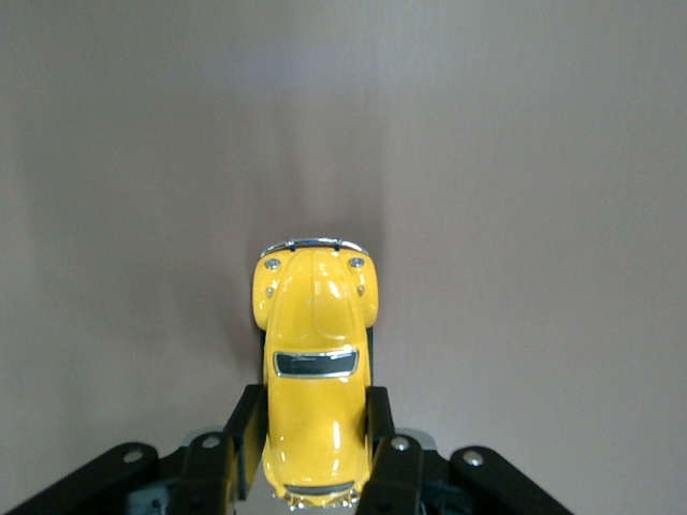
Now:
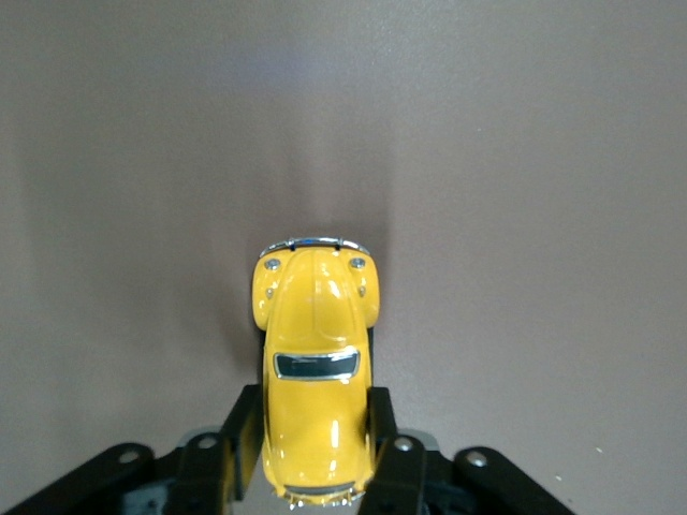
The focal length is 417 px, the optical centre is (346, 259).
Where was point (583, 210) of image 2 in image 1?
[574, 407]
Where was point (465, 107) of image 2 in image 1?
[462, 330]
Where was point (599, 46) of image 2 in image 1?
[582, 268]
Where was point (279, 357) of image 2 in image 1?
moved
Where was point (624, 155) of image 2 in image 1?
[609, 356]
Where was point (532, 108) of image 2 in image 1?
[524, 325]
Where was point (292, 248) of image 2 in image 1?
moved
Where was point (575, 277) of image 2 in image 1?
[569, 464]
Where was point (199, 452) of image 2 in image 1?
on the gripper
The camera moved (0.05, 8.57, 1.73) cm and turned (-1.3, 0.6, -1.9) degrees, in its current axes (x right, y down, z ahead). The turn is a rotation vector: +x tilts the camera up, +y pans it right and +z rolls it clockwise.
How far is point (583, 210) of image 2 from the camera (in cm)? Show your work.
Same point in image 1: (574, 407)
Lens distortion: small
With the camera's turn undone = (574, 407) rotated by (1.3, -0.6, 1.9) degrees = (562, 403)
Parallax in y = 403 - 210 = 193 px
Pixels from centre = 403 - 259 = 144 px
Depth = (focal length * move down - pixels from centre * move ahead) / parallax = (417 * 8.57 - 144 * 1.73) / 193 = (3573.69 - 249.12) / 193 = 3324.57 / 193 = 17.2 cm
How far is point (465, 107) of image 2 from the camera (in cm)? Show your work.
Same point in image 1: (462, 330)
Lens distortion: small
With the camera's turn undone = (462, 330) rotated by (1.3, -0.6, 1.9) degrees = (455, 324)
Parallax in y = 324 - 107 = 217 px
Pixels from centre = 324 - 259 = 65 px
Depth = (focal length * move down - pixels from centre * move ahead) / parallax = (417 * 8.57 - 65 * 1.73) / 217 = (3573.69 - 112.45) / 217 = 3461.24 / 217 = 16.0 cm
